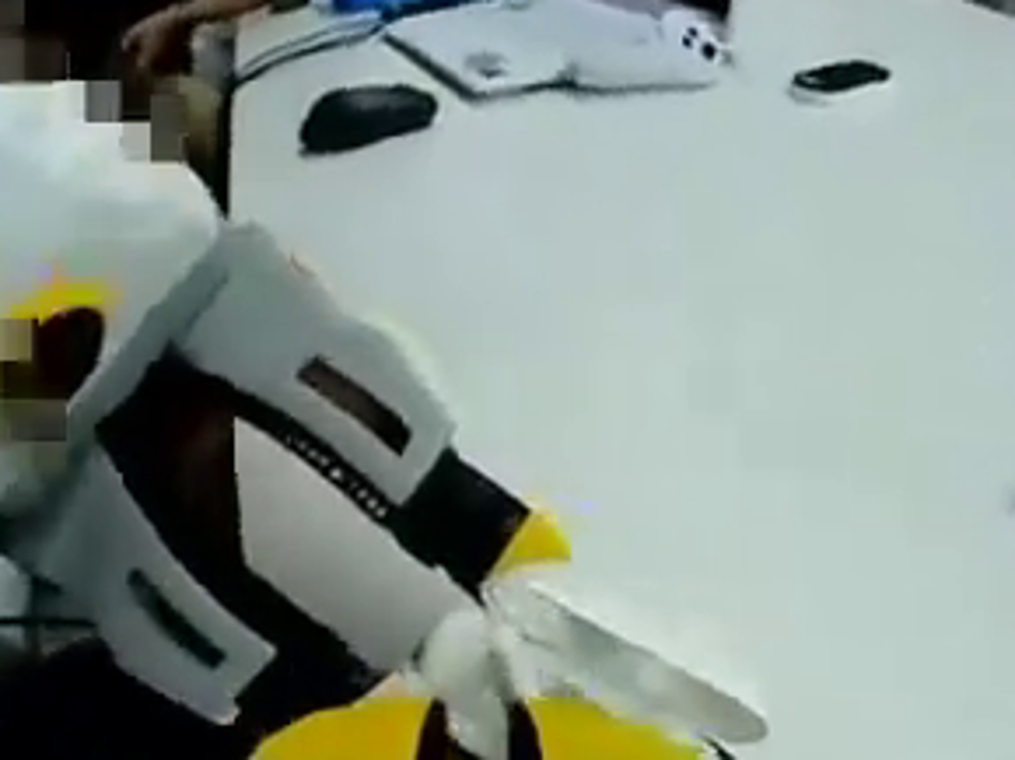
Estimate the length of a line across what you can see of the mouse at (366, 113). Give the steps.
Real size ≈ 9.6 cm
Edge pixels: (304, 129), (433, 97)
Apparent size = √((433 − 304)² + (129 − 97)²) = 133 px
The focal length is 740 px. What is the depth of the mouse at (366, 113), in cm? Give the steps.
Depth = focal length × real size / apparent size = 740 × 9.6 / 133 = 53.4 cm
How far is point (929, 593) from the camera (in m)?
0.184
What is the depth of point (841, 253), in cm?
33.5
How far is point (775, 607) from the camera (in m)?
0.190
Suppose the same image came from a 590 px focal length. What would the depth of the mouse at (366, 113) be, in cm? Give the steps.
Depth = focal length × real size / apparent size = 590 × 9.6 / 133 = 42.6 cm
